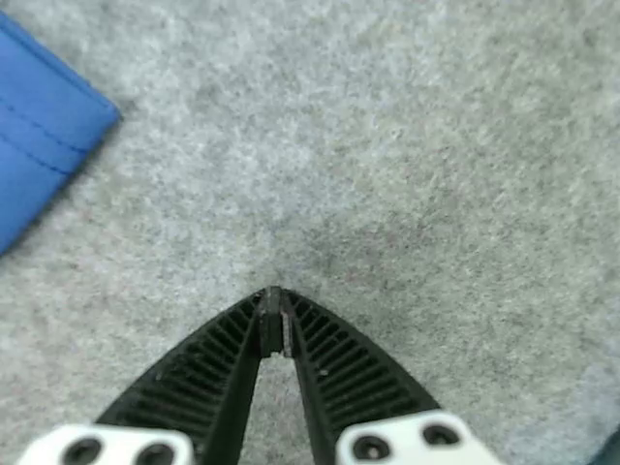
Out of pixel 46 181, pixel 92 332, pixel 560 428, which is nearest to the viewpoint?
pixel 46 181

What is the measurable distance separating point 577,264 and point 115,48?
131mm

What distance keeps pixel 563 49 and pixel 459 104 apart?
0.027 meters

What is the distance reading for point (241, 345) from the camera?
10.1 cm

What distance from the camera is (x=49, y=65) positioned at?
92 mm

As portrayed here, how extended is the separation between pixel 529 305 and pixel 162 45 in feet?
0.387

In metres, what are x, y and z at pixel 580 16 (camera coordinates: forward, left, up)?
(0.103, -0.066, 0.049)

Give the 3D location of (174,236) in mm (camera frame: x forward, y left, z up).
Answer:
(112, 32, -2)

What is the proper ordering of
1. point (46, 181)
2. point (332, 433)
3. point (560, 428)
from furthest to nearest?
point (560, 428) > point (46, 181) > point (332, 433)

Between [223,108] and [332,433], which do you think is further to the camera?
[223,108]

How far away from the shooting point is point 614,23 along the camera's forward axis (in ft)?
0.340

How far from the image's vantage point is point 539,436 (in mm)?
142

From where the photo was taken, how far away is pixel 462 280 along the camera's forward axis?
0.401 ft

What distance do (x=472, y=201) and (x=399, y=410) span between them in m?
0.059

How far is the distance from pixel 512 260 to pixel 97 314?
0.113 metres

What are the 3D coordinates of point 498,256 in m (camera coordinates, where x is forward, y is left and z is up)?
(0.121, -0.054, -0.008)

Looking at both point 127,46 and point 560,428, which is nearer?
point 127,46

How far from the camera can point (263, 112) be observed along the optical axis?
0.104 metres

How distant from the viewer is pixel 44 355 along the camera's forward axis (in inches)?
4.70

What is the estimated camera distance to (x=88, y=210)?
0.353 feet

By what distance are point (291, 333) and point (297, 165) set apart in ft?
0.138

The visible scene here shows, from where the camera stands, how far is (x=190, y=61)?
99mm

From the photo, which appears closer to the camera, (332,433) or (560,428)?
(332,433)
